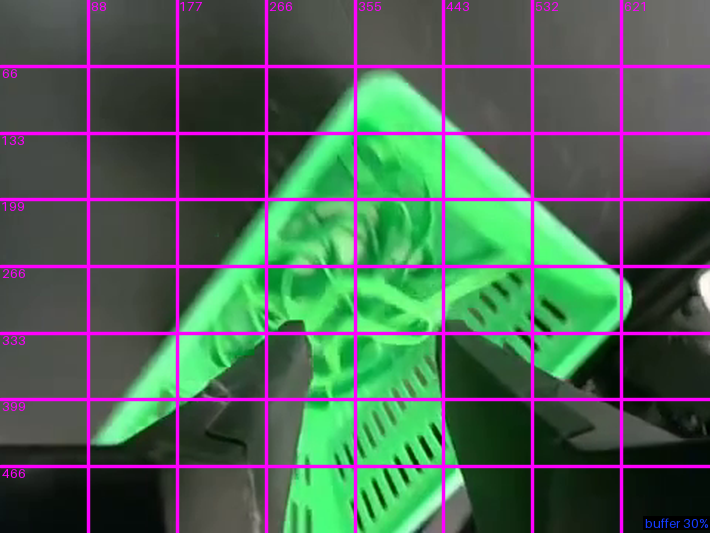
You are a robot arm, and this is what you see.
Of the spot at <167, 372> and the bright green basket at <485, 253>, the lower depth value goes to the spot at <167, 372>.
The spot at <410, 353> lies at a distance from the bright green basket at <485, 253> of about 51 mm.
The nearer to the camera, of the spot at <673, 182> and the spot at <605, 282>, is the spot at <605, 282>.
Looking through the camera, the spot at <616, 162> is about 197 mm away.
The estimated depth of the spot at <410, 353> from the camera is 203 mm.
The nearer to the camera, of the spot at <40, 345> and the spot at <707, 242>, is the spot at <40, 345>.
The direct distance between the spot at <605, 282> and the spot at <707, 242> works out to 101 mm.
